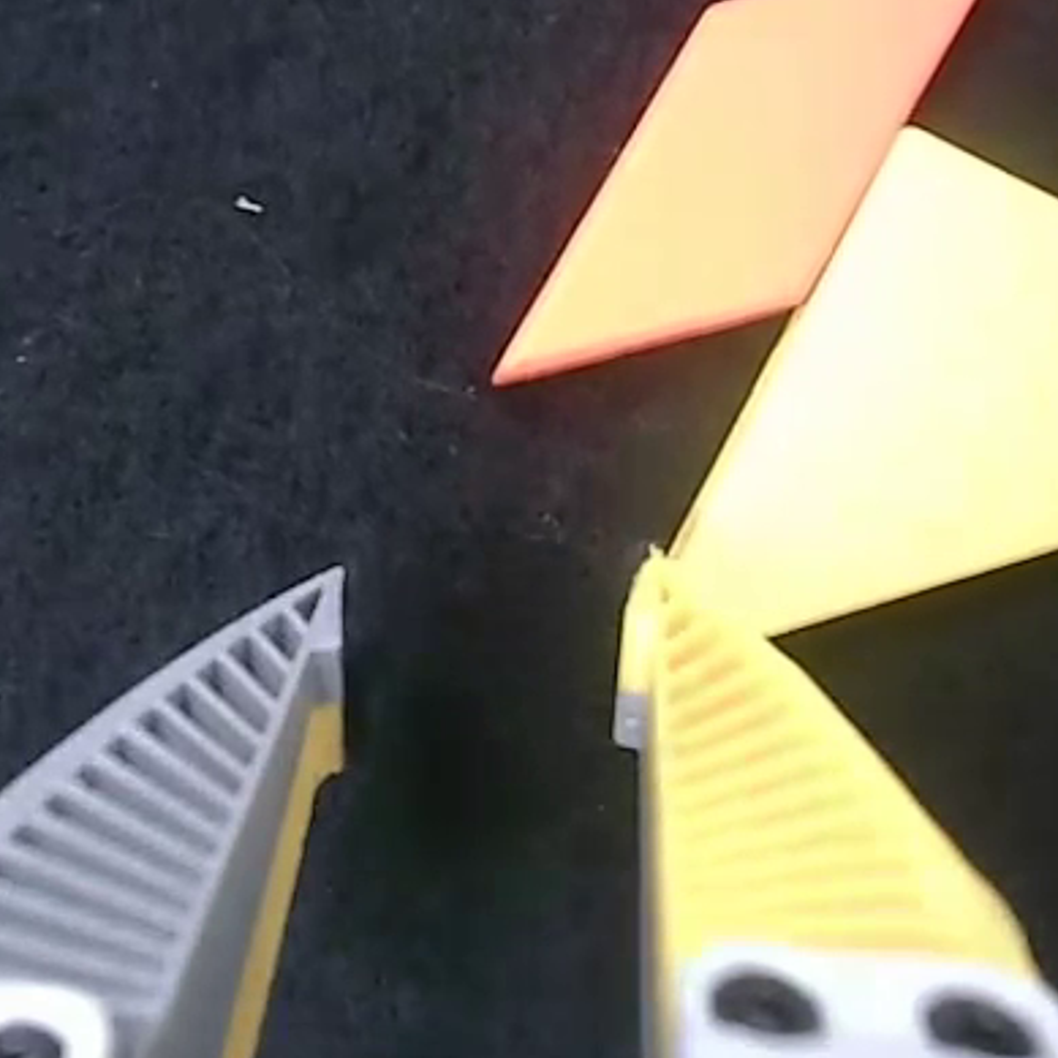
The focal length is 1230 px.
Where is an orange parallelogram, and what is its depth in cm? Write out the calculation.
Pixel: (722, 210)
Edge pixels: (651, 101), (848, 216)
Apparent span = √((848 - 651)² + (216 - 101)²) = 228 px
Physical span ≈ 2.5 cm
Distance from the camera = focal length · physical span / apparent span = 1230 · 2.5 / 228 = 13.5 cm
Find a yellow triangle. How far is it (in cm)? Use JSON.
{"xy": [999, 387], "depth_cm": 13.4}
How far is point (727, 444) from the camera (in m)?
0.139
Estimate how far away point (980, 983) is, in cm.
7.4
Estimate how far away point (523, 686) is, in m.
0.138
